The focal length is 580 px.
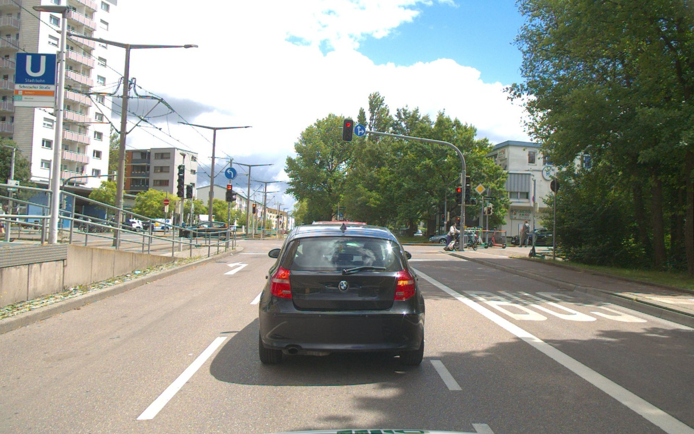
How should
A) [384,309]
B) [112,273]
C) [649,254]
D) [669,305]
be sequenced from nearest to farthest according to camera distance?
1. [384,309]
2. [669,305]
3. [112,273]
4. [649,254]

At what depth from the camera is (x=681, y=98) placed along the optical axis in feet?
54.3

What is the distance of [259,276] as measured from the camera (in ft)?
51.2

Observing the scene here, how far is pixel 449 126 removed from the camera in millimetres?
59420

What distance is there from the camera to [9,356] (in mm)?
6351

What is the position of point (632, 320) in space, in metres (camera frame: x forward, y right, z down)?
(9.32, 4.46, 1.63)

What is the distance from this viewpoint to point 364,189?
65.1 m

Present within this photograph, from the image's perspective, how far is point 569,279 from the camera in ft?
48.7

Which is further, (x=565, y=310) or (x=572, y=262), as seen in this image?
(x=572, y=262)

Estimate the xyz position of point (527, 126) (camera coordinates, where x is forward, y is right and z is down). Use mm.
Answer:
(23762, 7141, -3383)

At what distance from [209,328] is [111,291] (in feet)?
13.1

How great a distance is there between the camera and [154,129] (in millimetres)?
28958

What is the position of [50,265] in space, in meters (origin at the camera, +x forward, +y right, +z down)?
(9.78, -5.06, 0.83)

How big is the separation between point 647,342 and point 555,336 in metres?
1.13

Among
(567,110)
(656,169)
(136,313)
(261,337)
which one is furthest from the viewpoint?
(656,169)

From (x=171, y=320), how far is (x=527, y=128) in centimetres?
1830

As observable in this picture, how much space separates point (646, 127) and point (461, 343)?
9724mm

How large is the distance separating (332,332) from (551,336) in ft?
12.4

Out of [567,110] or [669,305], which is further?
[567,110]

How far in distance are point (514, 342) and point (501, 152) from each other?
59777 millimetres

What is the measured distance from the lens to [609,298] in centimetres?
1186

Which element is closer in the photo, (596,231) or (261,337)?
(261,337)

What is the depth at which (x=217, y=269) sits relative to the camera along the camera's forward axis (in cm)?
1732
